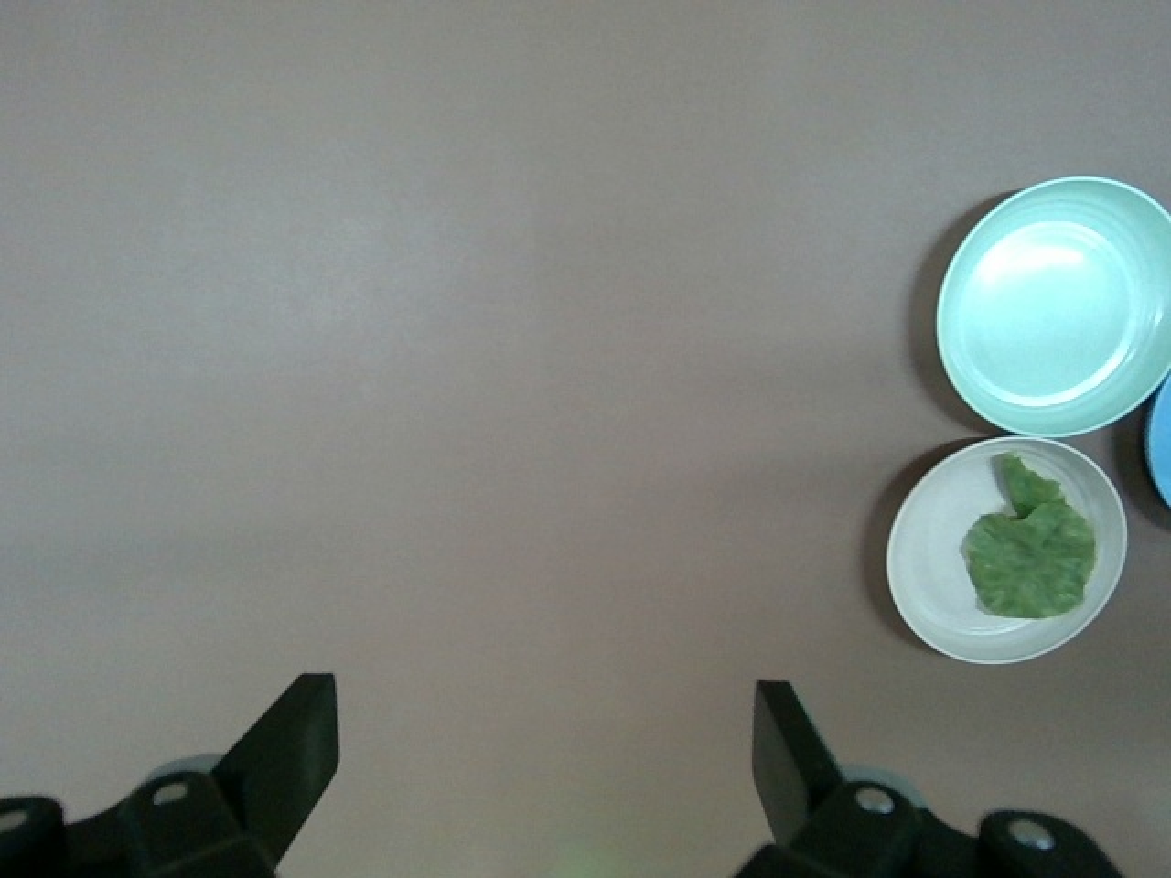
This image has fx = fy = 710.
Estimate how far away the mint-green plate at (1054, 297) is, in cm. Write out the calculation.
Real size ≈ 19.7 cm
Edge pixels: (1053, 180), (1053, 436)
Size in pixels = 436 - 180 = 256 px
Depth = focal length * real size / size in pixels = 710 * 19.7 / 256 = 54.6 cm
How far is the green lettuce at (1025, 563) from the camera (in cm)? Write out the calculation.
Real size ≈ 11.9 cm
Edge pixels: (1005, 614), (1057, 486)
Size in pixels = sqrt((1057 - 1005)^2 + (614 - 486)^2) = 138 px
Depth = focal length * real size / size in pixels = 710 * 11.9 / 138 = 61.2 cm
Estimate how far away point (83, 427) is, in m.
0.581
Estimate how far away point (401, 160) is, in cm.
54.3
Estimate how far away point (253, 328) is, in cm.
56.7
